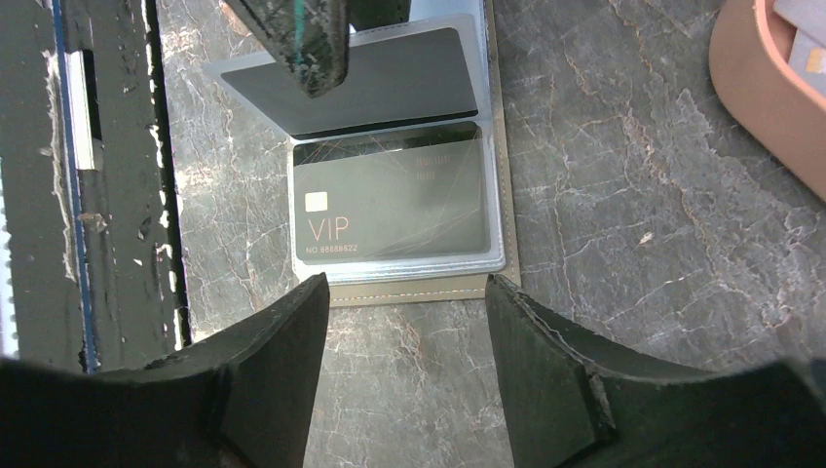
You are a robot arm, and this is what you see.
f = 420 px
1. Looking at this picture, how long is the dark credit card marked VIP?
Approx. 85 millimeters
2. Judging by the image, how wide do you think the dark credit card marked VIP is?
Approx. 55 millimeters
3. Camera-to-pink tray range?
Approx. 131 millimeters
